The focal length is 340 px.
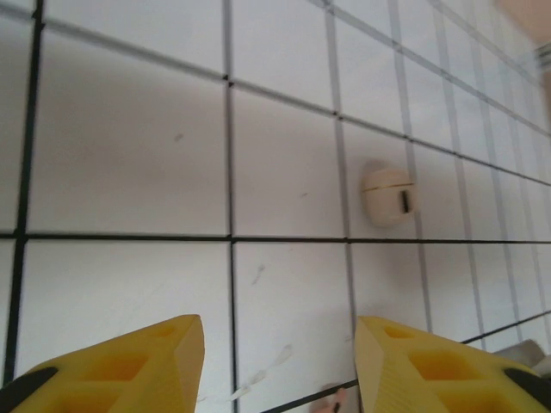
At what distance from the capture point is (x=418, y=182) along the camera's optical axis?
1.084 feet

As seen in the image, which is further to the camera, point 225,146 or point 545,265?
point 545,265

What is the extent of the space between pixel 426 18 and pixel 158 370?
467 millimetres

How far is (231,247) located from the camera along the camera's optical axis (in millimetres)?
198

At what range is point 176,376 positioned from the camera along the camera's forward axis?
0.074 m

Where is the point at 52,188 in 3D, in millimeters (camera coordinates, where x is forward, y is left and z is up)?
(149, 98, 9)

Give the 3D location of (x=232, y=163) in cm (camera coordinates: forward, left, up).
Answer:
(20.7, 2.5, 2.8)

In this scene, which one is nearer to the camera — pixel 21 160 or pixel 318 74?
pixel 21 160

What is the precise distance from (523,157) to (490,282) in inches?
10.09

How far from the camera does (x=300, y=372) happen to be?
21.3cm

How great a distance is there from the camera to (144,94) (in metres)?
0.181

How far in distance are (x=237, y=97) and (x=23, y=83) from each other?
0.112m

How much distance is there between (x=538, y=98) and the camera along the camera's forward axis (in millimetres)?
625

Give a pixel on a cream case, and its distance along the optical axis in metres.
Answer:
[389,195], 0.262 metres

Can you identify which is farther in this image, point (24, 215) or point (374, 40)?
point (374, 40)

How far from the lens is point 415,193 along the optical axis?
0.927 feet

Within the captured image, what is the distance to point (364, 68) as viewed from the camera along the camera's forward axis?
30.6cm

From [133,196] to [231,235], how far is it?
2.30 inches
